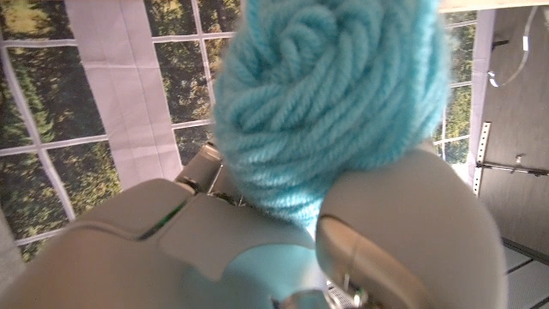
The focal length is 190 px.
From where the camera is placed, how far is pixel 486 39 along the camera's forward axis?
0.736m

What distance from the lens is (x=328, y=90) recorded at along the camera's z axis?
0.061 meters

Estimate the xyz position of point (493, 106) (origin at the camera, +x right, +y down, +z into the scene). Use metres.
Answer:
(0.900, -0.210, 0.796)

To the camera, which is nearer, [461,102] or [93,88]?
[93,88]

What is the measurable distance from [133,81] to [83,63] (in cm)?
9.8

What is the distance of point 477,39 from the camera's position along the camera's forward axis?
2.400ft

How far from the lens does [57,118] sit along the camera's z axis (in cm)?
44.2

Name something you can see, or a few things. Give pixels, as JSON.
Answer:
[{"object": "yarn", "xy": [334, 103]}]

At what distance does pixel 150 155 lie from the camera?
1.676 feet

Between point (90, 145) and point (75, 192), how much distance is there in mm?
119

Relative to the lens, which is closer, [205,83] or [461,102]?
[205,83]

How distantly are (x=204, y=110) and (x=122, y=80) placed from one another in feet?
0.647

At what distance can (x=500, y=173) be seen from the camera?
0.828 m

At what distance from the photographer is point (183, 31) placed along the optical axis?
486 millimetres

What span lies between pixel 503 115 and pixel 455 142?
0.251m

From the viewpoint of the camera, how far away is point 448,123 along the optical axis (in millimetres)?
771

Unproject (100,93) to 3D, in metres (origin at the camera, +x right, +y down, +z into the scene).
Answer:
(-0.429, -0.150, 0.461)

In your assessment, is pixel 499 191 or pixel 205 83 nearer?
pixel 205 83
